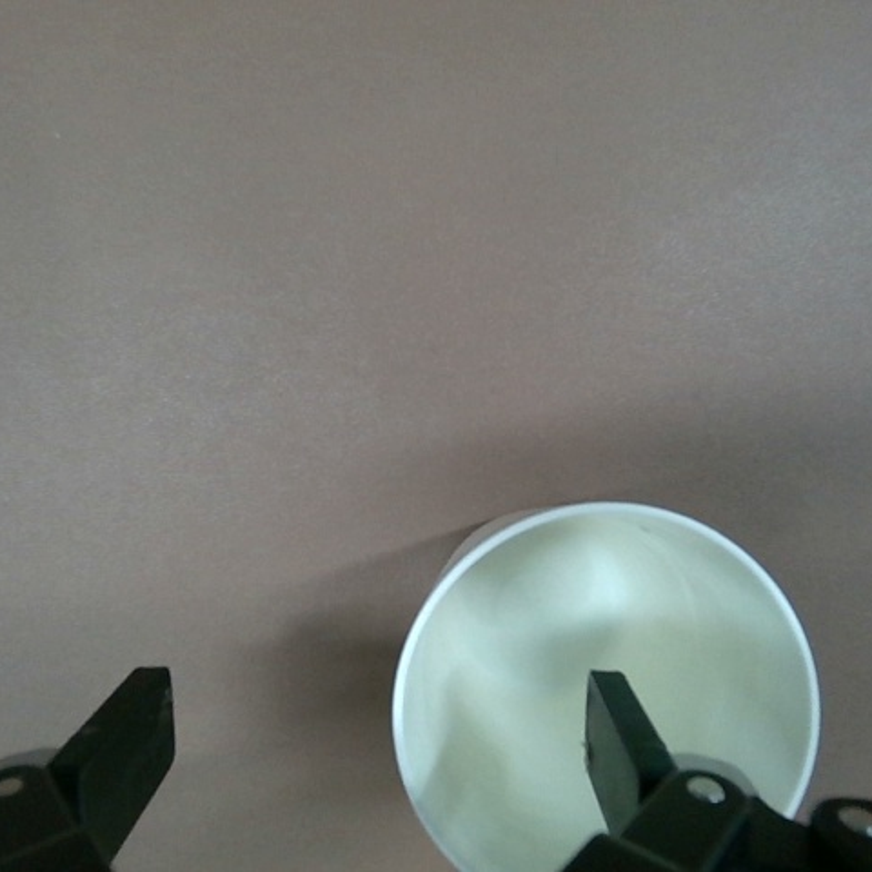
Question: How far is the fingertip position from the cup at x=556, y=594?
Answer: 6.8 cm

